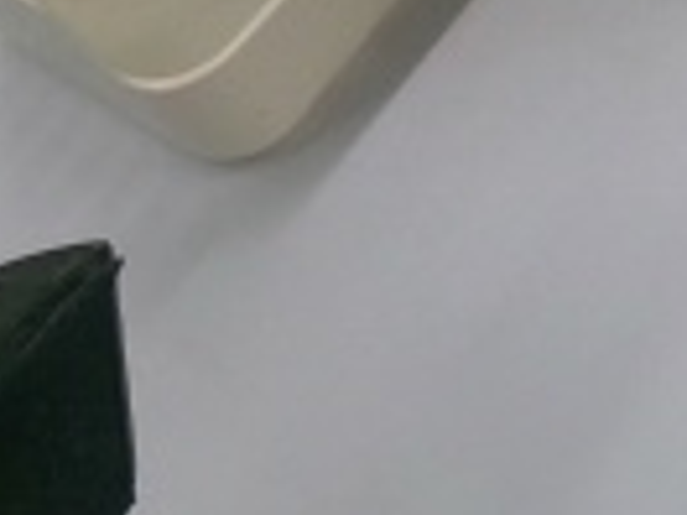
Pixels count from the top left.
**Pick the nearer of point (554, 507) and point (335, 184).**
point (554, 507)

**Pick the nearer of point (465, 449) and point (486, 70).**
point (465, 449)

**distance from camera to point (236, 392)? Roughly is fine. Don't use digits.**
twenty-nine centimetres

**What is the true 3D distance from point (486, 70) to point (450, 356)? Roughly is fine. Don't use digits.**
eight centimetres

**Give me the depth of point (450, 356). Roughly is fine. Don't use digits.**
twenty-seven centimetres

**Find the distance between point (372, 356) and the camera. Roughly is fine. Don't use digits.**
twenty-eight centimetres

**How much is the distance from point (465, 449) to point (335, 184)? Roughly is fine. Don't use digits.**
eight centimetres

